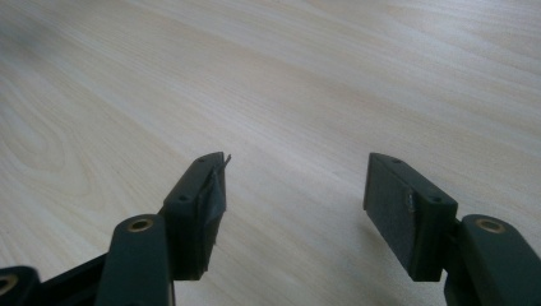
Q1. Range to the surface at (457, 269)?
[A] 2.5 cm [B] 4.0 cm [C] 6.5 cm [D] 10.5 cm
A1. C

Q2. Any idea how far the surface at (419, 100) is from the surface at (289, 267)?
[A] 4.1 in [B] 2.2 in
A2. A

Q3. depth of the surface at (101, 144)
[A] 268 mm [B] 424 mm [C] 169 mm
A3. C

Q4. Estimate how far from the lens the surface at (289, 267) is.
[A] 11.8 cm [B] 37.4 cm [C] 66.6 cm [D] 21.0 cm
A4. A

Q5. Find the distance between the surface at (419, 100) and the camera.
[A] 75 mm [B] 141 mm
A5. B

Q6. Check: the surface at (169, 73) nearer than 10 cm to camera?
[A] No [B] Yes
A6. A

